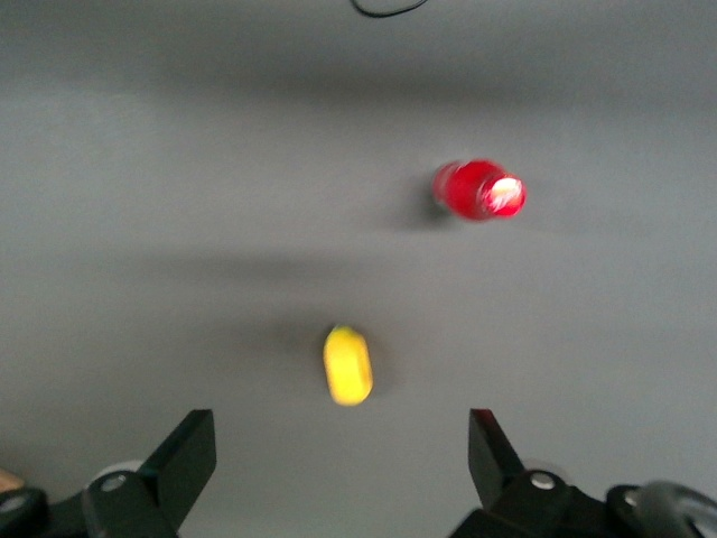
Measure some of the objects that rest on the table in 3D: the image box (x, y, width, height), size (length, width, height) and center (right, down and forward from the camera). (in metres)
1. red bottle: [432, 160, 95, 61], [0.043, 0.040, 0.182], [0.088, -0.070, 0.367] m
2. yellow capsule-shaped object: [324, 326, 49, 80], [0.081, 0.046, 0.049], [-0.010, 0.102, 0.474] m

